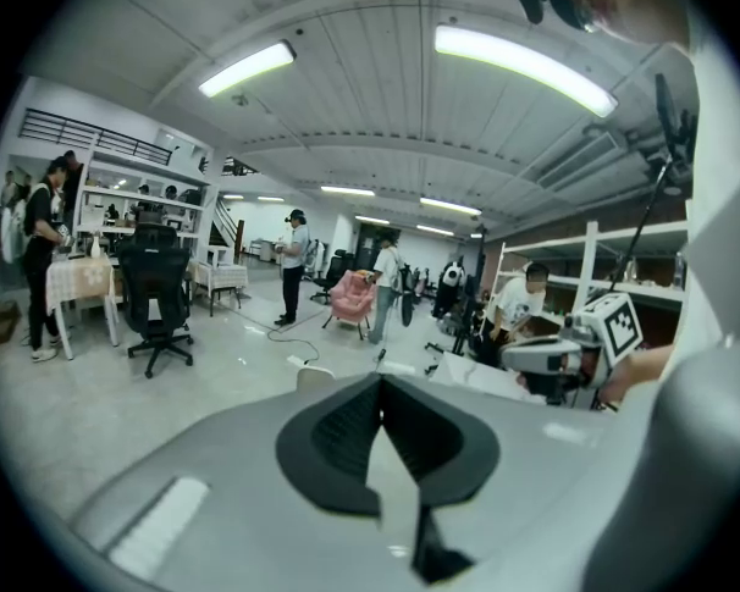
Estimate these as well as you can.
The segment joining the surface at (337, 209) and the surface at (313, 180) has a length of 1.0 metres.
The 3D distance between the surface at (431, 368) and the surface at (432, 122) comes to 3.0 metres.
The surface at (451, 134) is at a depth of 1.7 metres.
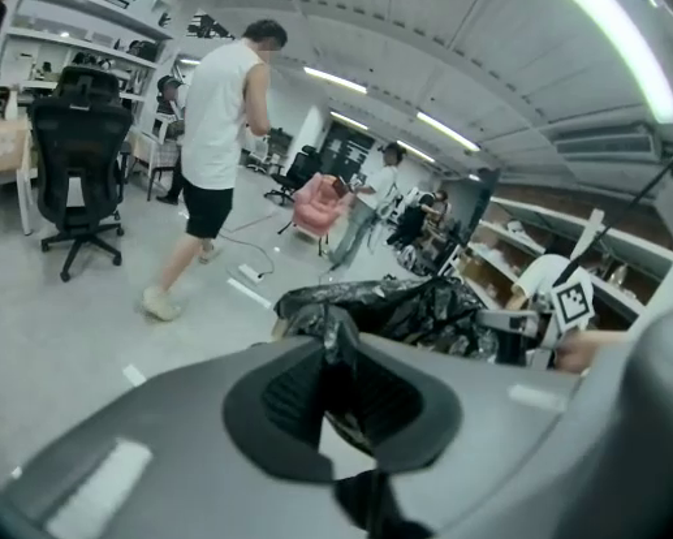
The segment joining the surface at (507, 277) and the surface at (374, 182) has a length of 2.3 metres.
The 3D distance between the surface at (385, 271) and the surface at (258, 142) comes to 4.7 metres.
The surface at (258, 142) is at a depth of 4.4 metres.
